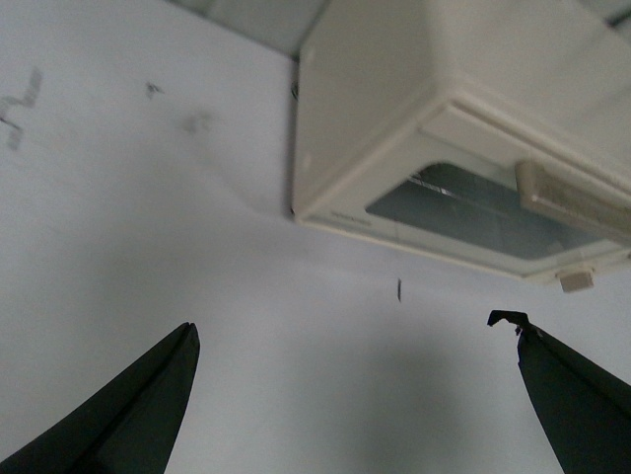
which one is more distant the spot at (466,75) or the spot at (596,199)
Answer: The spot at (596,199).
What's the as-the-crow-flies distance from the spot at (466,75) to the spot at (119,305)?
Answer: 26.2 centimeters.
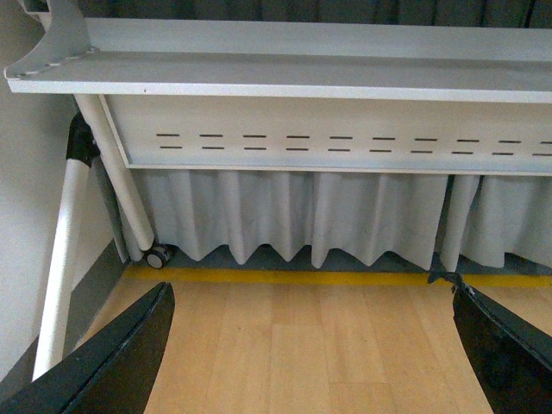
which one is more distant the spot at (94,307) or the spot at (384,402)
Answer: The spot at (94,307).
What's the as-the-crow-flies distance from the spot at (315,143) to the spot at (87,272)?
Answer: 57.8 centimeters.
